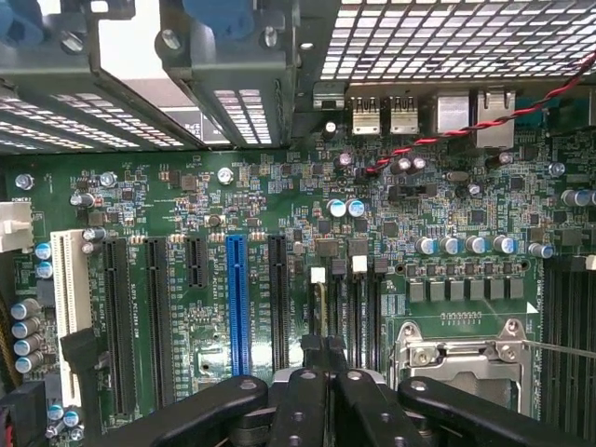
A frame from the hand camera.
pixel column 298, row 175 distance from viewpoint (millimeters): 187
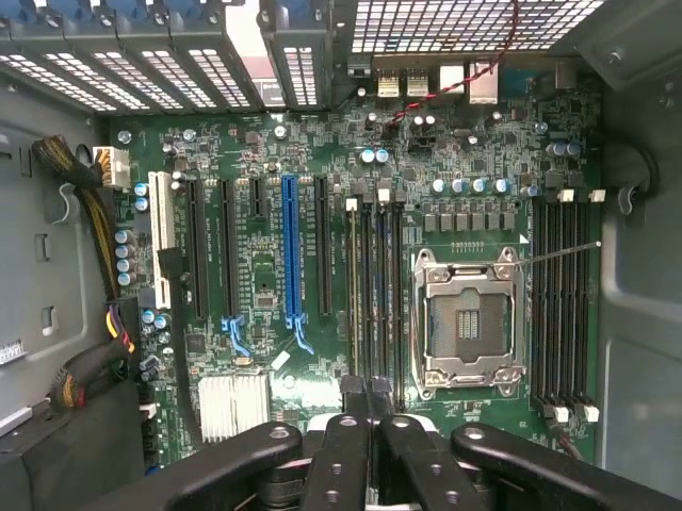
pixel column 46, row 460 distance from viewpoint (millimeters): 179
